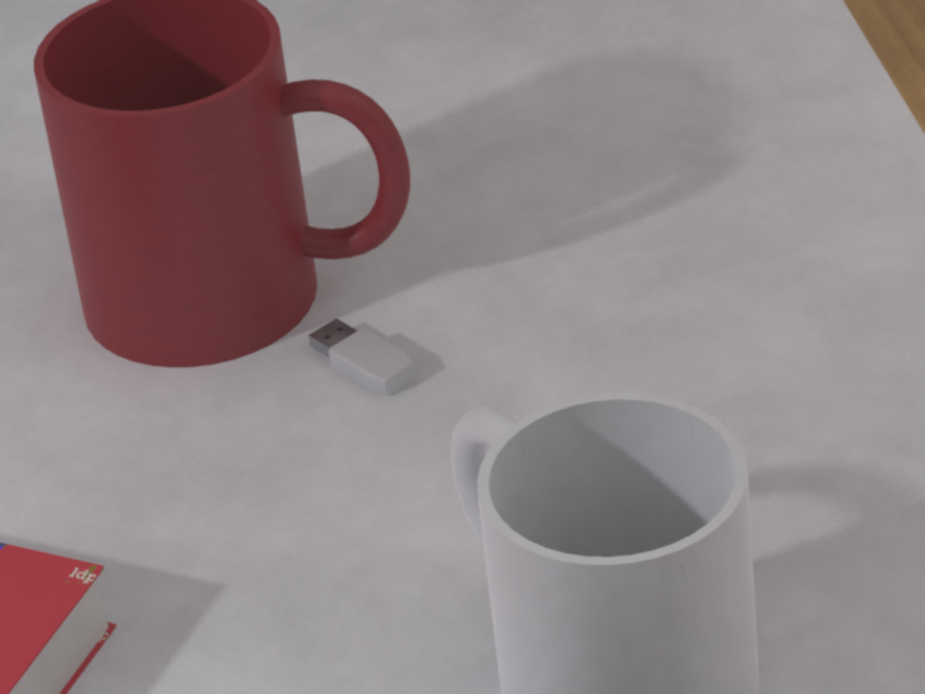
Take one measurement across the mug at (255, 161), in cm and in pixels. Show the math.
True size ≈ 10.7 cm
Endpoints: (61, 201), (398, 133)
Size in pixels = √((398 − 61)² + (201 − 133)²) = 344 px
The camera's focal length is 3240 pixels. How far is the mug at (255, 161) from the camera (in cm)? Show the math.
Distance from the camera = focal length × true size ÷ size in pixels = 3240 × 10.7 ÷ 344 = 100.8 cm
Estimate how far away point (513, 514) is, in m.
0.86
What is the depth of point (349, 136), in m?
1.12
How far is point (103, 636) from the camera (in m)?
0.92
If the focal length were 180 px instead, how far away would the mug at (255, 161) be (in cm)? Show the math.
Distance from the camera = focal length × true size ÷ size in pixels = 180 × 10.7 ÷ 344 = 5.6 cm
